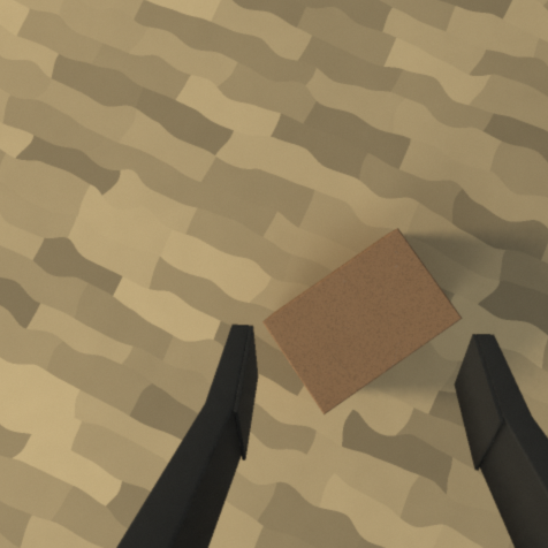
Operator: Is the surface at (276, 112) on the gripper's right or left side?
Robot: left
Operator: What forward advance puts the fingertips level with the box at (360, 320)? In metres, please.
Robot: 0.076 m
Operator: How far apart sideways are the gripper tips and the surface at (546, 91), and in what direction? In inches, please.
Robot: 5.0 in right
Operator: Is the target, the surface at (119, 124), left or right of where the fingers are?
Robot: left
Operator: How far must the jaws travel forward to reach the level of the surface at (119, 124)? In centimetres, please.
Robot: 19.1 cm
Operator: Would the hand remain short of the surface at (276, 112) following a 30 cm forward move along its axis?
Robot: no
